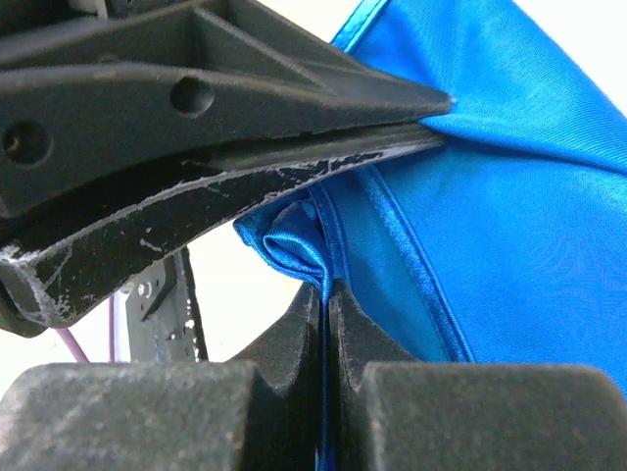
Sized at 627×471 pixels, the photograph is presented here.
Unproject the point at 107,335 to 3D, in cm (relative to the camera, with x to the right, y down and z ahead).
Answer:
(-21.8, 10.6, 45.5)

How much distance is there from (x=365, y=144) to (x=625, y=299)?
3.01 inches

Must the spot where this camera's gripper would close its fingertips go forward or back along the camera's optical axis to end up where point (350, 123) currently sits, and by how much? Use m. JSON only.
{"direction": "back", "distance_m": 0.033}

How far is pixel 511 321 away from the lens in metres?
0.119

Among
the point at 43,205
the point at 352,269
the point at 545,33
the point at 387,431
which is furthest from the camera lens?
the point at 352,269

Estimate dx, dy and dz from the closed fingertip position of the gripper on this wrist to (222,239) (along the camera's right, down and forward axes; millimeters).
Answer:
(-64, -15, 135)

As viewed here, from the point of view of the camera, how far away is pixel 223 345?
270 millimetres

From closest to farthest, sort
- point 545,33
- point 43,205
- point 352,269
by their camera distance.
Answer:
point 43,205 < point 545,33 < point 352,269

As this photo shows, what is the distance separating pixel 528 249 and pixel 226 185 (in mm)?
85

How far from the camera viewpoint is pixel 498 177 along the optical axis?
4.99 inches

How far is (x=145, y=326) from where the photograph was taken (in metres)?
0.370

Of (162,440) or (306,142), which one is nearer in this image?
(162,440)

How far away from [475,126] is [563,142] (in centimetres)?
2.4

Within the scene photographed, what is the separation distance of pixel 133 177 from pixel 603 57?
12.7 centimetres

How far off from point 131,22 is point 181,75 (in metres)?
0.023

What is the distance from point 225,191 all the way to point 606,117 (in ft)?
0.318

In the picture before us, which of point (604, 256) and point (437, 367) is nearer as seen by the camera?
point (437, 367)

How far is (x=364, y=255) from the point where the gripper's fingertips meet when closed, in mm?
18

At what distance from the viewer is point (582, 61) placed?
11.7 centimetres

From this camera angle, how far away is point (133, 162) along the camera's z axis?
0.091 m

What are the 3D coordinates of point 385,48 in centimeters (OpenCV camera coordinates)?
(2.5, -6.6, 15.0)

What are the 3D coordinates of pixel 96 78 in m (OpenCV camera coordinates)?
(-0.039, -0.028, 0.078)

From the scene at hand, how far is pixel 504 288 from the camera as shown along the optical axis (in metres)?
0.122

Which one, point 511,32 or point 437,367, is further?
point 511,32

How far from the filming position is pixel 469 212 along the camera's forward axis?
5.24 inches

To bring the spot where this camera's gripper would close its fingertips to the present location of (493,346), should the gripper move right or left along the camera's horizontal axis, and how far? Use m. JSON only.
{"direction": "right", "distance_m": 0.049}

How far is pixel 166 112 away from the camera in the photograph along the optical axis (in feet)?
0.298
